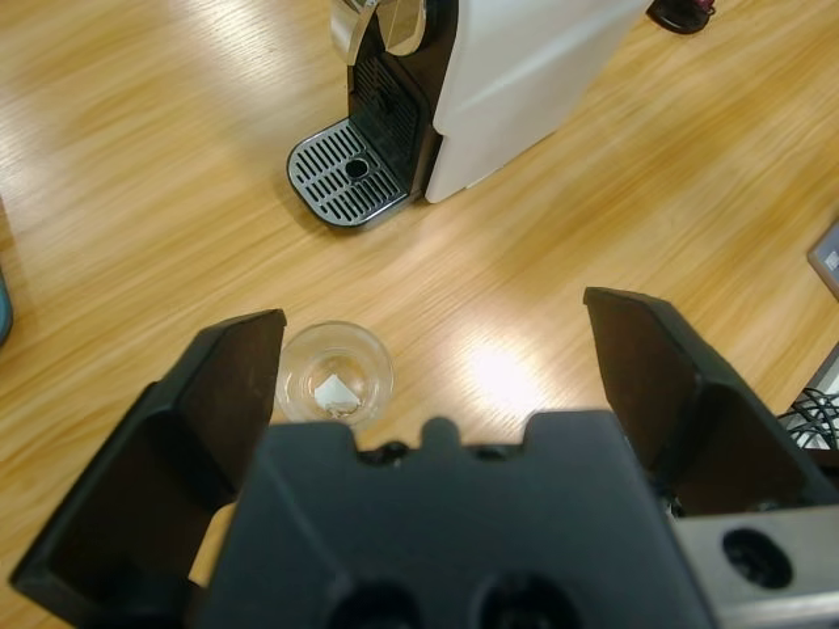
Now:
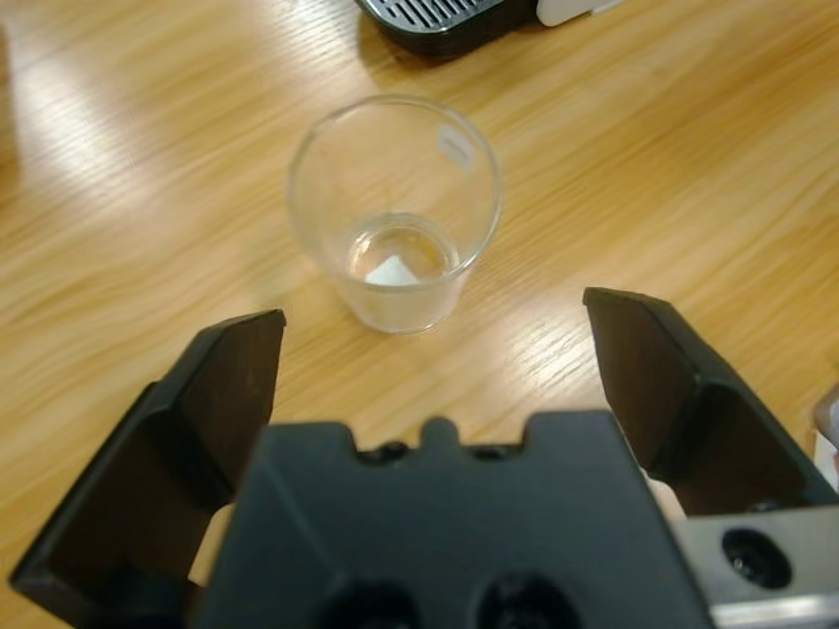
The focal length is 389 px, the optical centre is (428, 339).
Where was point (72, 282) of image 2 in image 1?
[96, 410]
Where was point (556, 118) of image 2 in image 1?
[441, 269]
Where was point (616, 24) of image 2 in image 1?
[483, 195]
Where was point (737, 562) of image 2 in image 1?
on the gripper
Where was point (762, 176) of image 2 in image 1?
[575, 303]
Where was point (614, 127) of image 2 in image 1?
[479, 274]
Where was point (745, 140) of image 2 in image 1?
[565, 278]
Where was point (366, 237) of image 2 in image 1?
[313, 363]
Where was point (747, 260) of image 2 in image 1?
[562, 362]
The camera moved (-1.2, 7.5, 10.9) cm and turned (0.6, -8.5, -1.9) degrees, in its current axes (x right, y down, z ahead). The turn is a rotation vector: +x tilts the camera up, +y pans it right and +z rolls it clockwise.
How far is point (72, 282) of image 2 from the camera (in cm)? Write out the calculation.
In image 1: (96, 410)
Lens distortion: small
Corrected for the turn = (96, 410) rotated by (-0.6, 8.5, 1.9) degrees = (183, 398)
Shift in y = 398 - 282 = 116 px
Pixels from centre = 398 - 339 = 59 px
Depth = (focal length * move down - pixels from centre * move ahead) / shift = (389 * 7.5 - 59 * 10.9) / 116 = (2917.5 - 643.1) / 116 = 2274.4 / 116 = 19.6 cm
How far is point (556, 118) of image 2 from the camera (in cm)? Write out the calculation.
In image 1: (441, 269)
Lens distortion: small
Corrected for the turn = (441, 269) rotated by (-0.6, 8.5, 1.9) degrees = (502, 274)
Shift in y = 274 - 118 = 156 px
Pixels from centre = 274 - 339 = -65 px
Depth = (focal length * move down - pixels from centre * move ahead) / shift = (389 * 7.5 - (-65) * 10.9) / 156 = (2917.5 - (-708.5)) / 156 = 3626 / 156 = 23.2 cm
